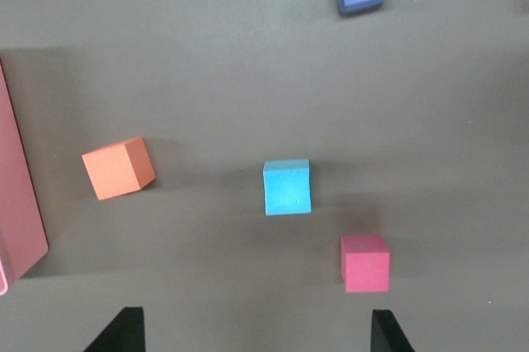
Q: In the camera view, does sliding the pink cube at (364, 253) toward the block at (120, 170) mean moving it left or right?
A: Left.
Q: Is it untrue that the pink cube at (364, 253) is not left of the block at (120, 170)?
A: No.
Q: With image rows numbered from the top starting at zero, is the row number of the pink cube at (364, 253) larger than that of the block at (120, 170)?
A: Yes.
